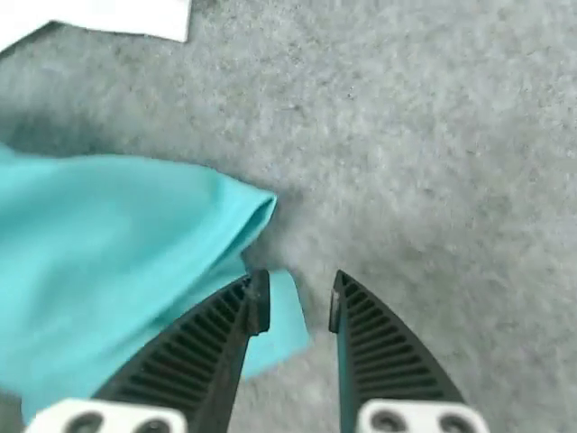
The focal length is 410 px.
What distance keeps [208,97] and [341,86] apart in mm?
66

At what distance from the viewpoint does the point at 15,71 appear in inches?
7.33

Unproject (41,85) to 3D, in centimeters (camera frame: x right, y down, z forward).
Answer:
(-11.8, -6.1, 18.8)

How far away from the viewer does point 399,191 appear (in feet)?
0.687

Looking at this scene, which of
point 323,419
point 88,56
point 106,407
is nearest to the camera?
point 106,407

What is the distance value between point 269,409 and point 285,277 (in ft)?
0.224

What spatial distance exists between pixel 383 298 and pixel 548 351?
0.099m

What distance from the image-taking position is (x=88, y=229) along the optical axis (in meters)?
0.158

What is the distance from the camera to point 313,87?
0.664 feet

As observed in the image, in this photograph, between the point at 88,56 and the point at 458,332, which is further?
the point at 458,332

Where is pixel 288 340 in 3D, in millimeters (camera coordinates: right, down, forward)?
(-4, 61, 201)

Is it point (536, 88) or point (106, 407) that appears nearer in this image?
point (106, 407)

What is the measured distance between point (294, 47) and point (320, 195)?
7.4 cm

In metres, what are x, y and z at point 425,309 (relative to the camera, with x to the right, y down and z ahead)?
(0.067, 0.049, 0.214)

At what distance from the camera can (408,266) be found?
8.34 inches

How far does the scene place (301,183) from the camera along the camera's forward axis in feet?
0.668

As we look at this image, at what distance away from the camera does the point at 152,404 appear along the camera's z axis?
7.8 cm

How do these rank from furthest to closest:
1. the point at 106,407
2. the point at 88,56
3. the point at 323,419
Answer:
the point at 323,419 > the point at 88,56 > the point at 106,407

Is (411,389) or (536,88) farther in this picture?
(536,88)

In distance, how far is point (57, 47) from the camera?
0.616 feet

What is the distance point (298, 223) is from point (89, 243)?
0.094 meters

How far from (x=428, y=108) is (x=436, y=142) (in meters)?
0.018

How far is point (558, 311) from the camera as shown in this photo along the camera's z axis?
0.223 m
